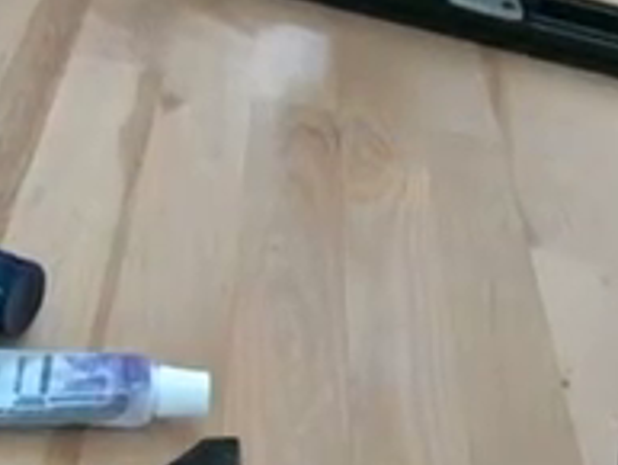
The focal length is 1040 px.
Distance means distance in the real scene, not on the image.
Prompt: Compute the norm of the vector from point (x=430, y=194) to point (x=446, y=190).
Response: 1.1 cm.

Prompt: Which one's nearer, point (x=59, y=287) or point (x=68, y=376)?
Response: Point (x=68, y=376).

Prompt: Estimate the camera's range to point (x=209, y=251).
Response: 43.9 cm.

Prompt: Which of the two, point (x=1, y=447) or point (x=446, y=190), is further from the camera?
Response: Point (x=446, y=190).

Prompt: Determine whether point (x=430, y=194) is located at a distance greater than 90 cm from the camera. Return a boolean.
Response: False

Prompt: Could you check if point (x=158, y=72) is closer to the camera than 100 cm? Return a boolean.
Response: True

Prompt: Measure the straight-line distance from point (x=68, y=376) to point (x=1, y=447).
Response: 3.1 cm.

